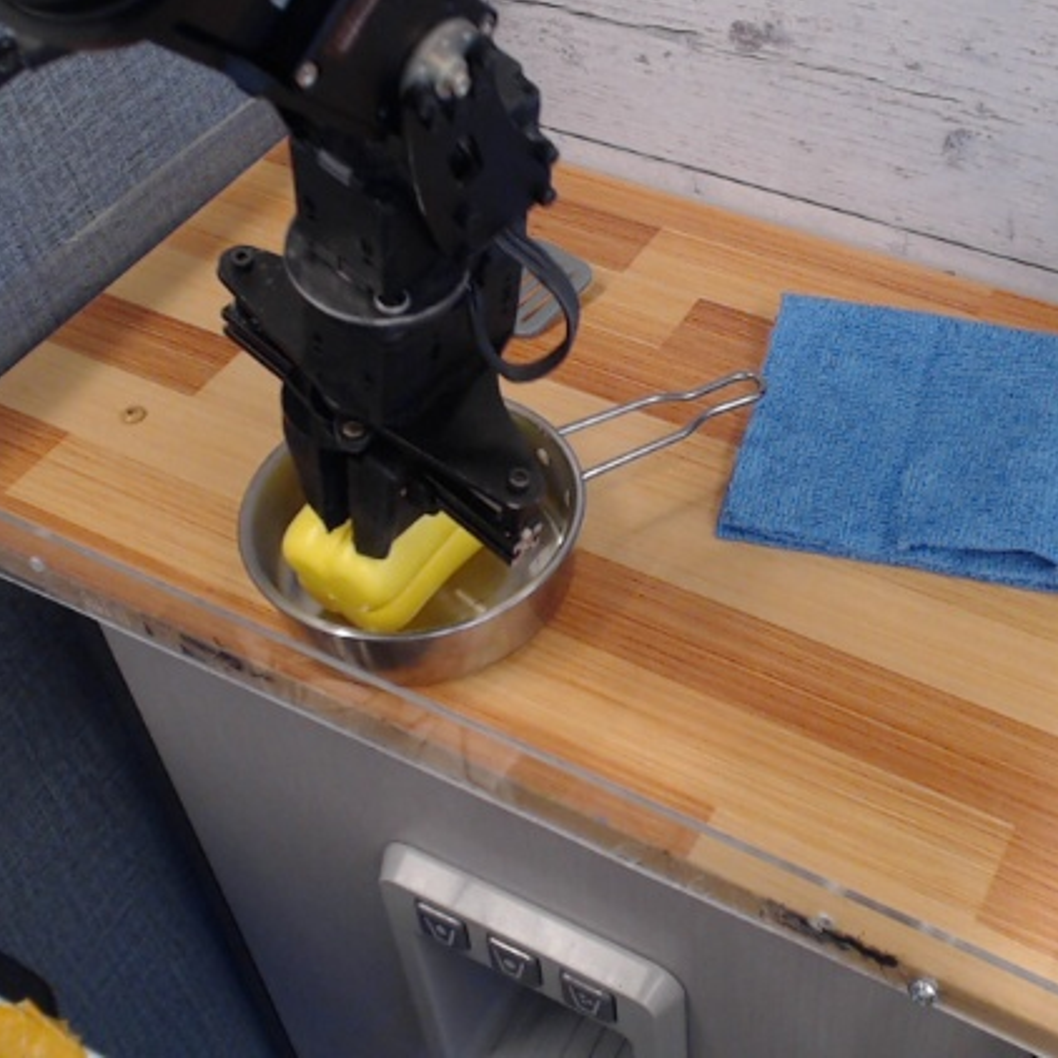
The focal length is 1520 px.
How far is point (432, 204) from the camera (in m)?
0.29
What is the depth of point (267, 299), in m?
0.37
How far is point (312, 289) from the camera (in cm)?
32.1
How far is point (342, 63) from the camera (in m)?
0.25
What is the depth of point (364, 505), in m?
0.39
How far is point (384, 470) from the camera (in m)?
0.37
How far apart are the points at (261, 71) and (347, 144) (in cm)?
5.6
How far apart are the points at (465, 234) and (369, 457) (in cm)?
8.5
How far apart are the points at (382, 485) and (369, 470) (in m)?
0.005
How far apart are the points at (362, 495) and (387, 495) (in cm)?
1.3
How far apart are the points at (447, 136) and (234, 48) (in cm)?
5.1
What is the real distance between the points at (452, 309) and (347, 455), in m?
0.07
